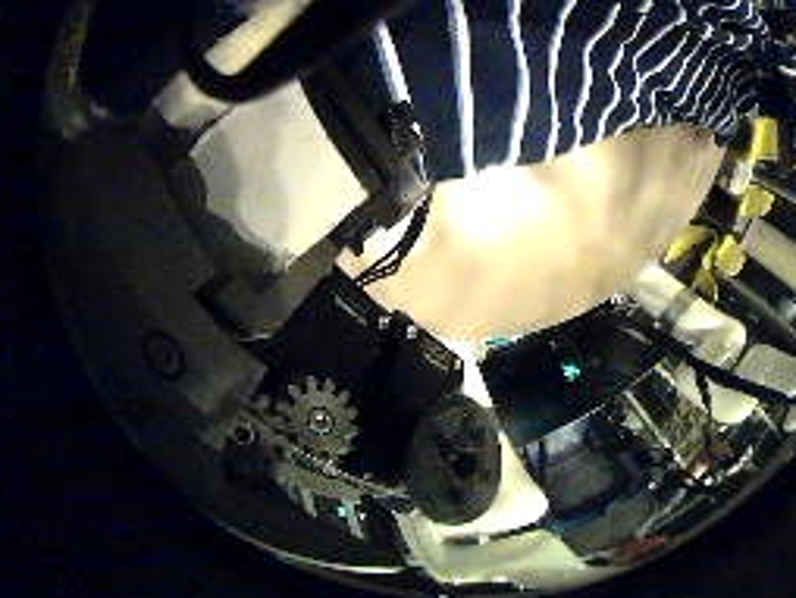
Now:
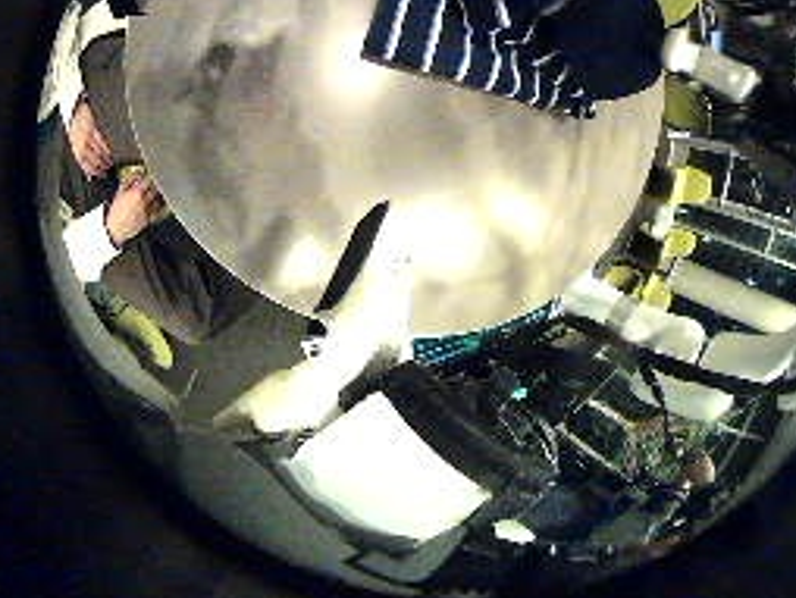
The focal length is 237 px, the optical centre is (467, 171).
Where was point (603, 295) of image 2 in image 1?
[664, 287]
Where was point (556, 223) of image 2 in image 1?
[618, 240]
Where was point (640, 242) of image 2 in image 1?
[718, 199]
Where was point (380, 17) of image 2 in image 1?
moved
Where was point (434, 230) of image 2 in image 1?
[498, 273]
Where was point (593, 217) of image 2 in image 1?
[660, 222]
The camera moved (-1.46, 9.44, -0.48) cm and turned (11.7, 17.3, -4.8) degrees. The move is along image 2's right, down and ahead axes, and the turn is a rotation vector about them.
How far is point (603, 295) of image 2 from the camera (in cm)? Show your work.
Same point in image 1: (664, 287)
Lens distortion: too large to triangulate
Estimated depth ~ 41.3 cm
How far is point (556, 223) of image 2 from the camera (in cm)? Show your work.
Same point in image 1: (618, 240)
Lens distortion: too large to triangulate
Estimated depth ~ 30.0 cm
